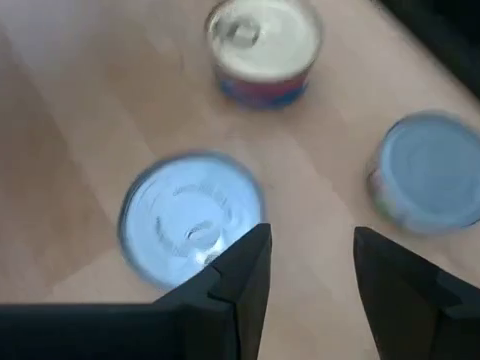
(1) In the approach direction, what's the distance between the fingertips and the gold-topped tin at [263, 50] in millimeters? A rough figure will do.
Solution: 148
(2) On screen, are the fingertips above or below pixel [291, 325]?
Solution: above
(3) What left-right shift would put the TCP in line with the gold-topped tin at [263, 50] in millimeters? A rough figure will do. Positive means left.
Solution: 26
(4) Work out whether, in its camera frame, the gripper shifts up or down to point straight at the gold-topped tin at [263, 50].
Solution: up
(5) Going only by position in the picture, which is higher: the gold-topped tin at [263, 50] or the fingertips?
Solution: the gold-topped tin at [263, 50]
